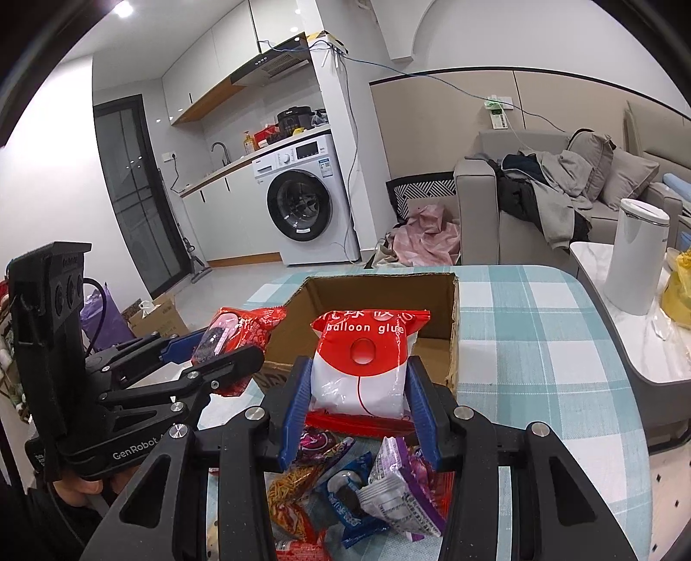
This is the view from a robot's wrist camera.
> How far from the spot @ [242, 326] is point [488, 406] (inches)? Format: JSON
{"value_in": 9.2}
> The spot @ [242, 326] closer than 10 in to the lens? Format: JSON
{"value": true}
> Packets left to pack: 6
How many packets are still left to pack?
There are 6 packets left to pack.
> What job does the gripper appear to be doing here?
Moving packaged items at a cardboard box
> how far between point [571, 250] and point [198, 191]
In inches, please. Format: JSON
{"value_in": 105.5}
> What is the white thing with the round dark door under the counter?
A front-loading washing machine
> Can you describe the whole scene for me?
Black gripper arms with blue tips are working over a table with a blue and white checked cloth, where colorful packets lie in front of an open cardboard box. One gripper is at a red and white packet, and another on the left is by a red packet. Behind the table are a kitchen area with white cabinets and a grey sofa with clothes and cushions on it.
